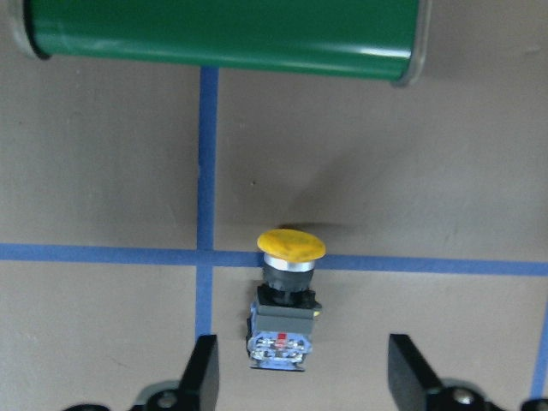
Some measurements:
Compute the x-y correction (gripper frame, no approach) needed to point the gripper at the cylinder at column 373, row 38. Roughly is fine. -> It's 27 mm to the right and 125 mm up.
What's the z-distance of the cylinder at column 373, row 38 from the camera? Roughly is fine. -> Close to 159 mm.
